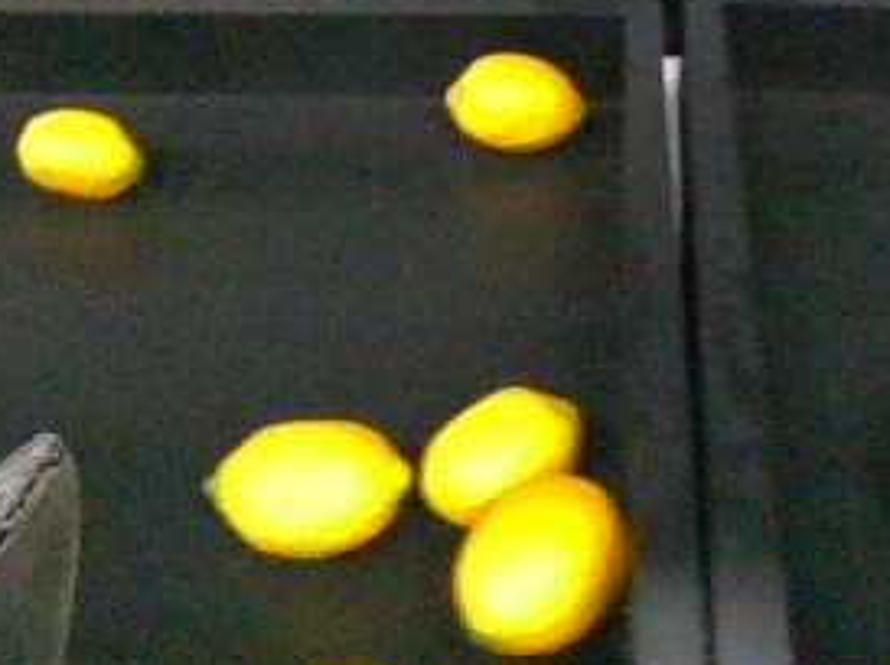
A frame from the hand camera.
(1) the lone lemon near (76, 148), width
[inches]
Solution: Approx. 3.3 inches.
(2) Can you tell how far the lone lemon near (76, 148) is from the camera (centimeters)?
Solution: Approx. 84.4 centimeters.
